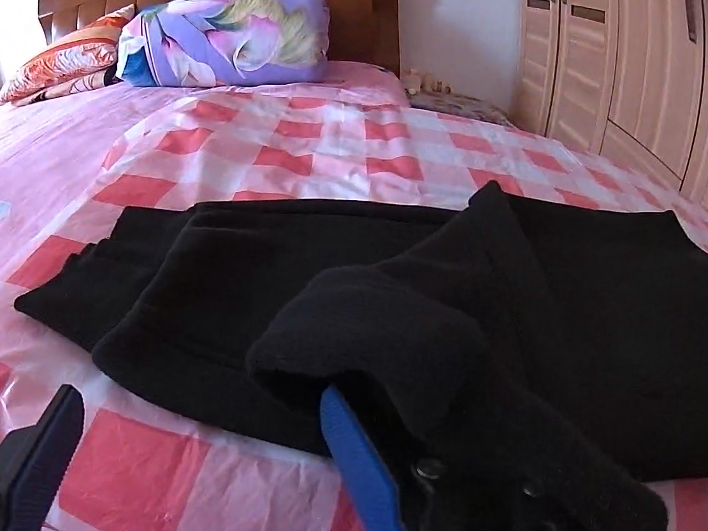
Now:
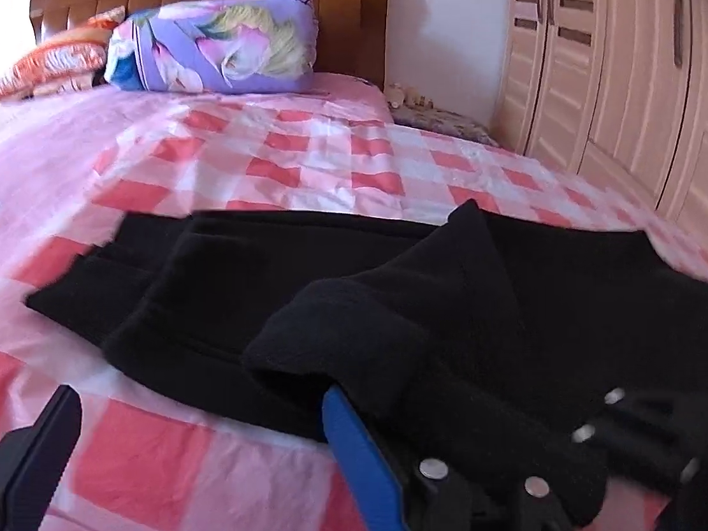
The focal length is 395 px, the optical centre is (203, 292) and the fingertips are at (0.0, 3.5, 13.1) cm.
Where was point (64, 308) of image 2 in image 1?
[56, 311]
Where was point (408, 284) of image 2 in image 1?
[431, 274]
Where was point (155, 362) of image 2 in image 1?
[150, 368]
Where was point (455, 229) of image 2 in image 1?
[478, 213]
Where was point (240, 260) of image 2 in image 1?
[245, 254]
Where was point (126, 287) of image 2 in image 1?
[121, 287]
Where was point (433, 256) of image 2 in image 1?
[455, 243]
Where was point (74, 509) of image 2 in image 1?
[64, 524]
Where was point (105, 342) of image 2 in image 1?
[96, 347]
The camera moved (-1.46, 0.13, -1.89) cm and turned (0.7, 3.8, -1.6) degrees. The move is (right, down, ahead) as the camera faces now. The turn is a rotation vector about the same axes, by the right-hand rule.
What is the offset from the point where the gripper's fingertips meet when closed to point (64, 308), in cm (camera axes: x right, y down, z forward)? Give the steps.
Match in image 1: (56, 311)
Lens distortion: small
Corrected for the turn = (56, 311) rotated by (-0.7, -3.8, 1.6) degrees = (25, 312)
Shift in x = 25 − 64 = -39 px
Pixels from centre = 25 − 203 = -178 px
Depth = (focal length × move right − pixels from centre × move ahead) / shift = (395 × (-1.46) − (-178) × (-1.89)) / (-39) = (-576.7 − 336.42) / (-39) = -913.12 / (-39) = 23.4 cm
Right of the camera ≈ -8.7 cm
Down from the camera ≈ 1.0 cm
From the fingertips = (right, down, depth) − fingertips = (-8.7, 1.0, 23.4) − (0.0, 3.5, 13.1) = (-8.7, -2.5, 10.3) cm
Between the fingers? no
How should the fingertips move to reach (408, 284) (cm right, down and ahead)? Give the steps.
Match in image 1: (431, 274)
Lens distortion: too large to triangulate
Depth ≈ 20.2 cm
Right of the camera ≈ 11.6 cm
Down from the camera ≈ -0.4 cm
From the fingertips = (right, down, depth) − fingertips = (11.6, -0.4, 20.2) − (0.0, 3.5, 13.1) = (11.6, -3.9, 7.1) cm
Between the fingers? no
